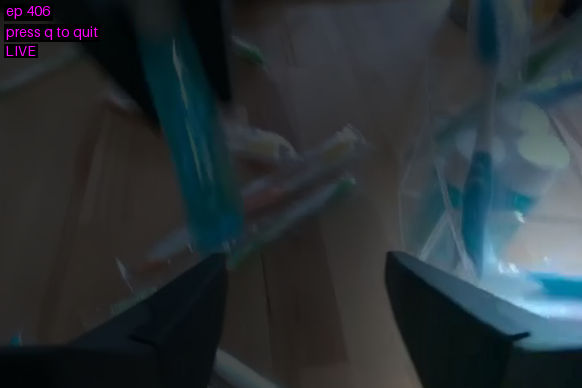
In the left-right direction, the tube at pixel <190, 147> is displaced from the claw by 39 mm left.
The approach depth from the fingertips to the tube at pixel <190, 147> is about 21 mm.
